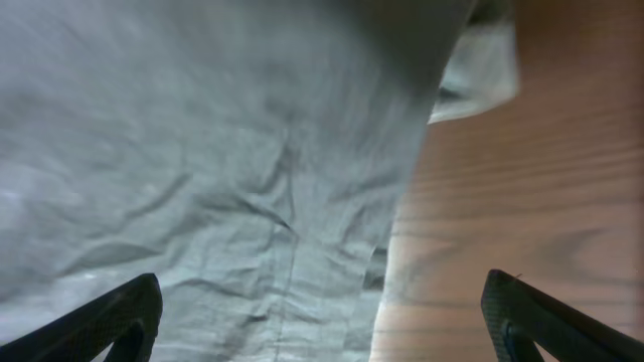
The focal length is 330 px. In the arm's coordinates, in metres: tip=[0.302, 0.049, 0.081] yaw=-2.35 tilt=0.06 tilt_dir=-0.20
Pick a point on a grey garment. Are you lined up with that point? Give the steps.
Grey garment: pixel (213, 120)
Where the gripper would land: (325, 181)
Error right in the picture ≈ -0.058 m
Error up in the picture ≈ 0.034 m
Picture right, in the arm's axes = (cos(yaw), sin(yaw)) = (cos(-2.35), sin(-2.35)) = (-0.703, -0.711)
Picture up, in the arm's axes = (-sin(yaw), cos(yaw)) = (0.711, -0.703)
Move = error right × picture right + error up × picture up = -0.058 × (-0.703, -0.711) + 0.034 × (0.711, -0.703) = (0.065, 0.017) m
Target = tip + move = (0.302, 0.049) + (0.065, 0.017) = (0.367, 0.066) m
Distance to move = √(0.065² + 0.017²) = 0.067 m
Lined up (within 0.02 m)? 0.067 ≥ 0.02, so no
